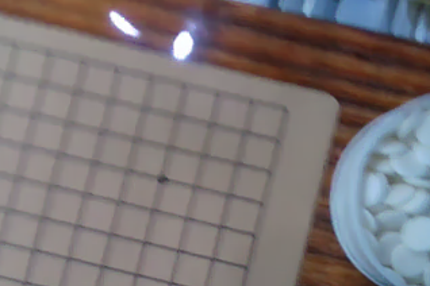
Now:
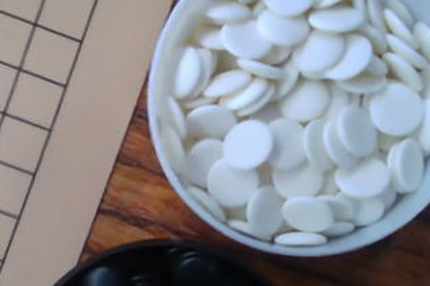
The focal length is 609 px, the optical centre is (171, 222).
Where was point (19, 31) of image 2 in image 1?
[225, 169]
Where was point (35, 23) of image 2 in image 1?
[236, 163]
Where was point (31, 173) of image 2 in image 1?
[244, 266]
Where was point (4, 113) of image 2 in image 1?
[221, 227]
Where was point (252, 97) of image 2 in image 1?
[418, 202]
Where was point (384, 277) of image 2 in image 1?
out of view
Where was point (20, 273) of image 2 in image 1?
out of view
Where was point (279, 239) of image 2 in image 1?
out of view
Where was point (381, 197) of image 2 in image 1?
out of view
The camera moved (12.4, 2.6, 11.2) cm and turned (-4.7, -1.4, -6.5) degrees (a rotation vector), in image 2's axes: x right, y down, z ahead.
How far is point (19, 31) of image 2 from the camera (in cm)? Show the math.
In image 1: (225, 169)
Lens distortion: small
Without the rotation = (225, 169) rotated by (4.7, 1.4, 6.5) degrees = (249, 126)
Disparity in x = 249 − 19 = 230 px
Pixels from centre = 249 − 171 = 78 px
Depth = (focal length × move right − pixels from centre × move ahead) ÷ disparity = (609 × 12.4 − 78 × 11.2) ÷ 230 = (7551.6 − 873.6) ÷ 230 = 6678 ÷ 230 = 29.0 cm
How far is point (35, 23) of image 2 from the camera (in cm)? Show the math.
In image 1: (236, 163)
Lens distortion: small
Without the rotation = (236, 163) rotated by (4.7, 1.4, 6.5) degrees = (261, 121)
Disparity in x = 261 − 35 = 226 px
Pixels from centre = 261 − 171 = 90 px
Depth = (focal length × move right − pixels from centre × move ahead) ÷ disparity = (609 × 12.4 − 90 × 11.2) ÷ 226 = (7551.6 − 1008) ÷ 226 = 6543.6 ÷ 226 = 29.0 cm
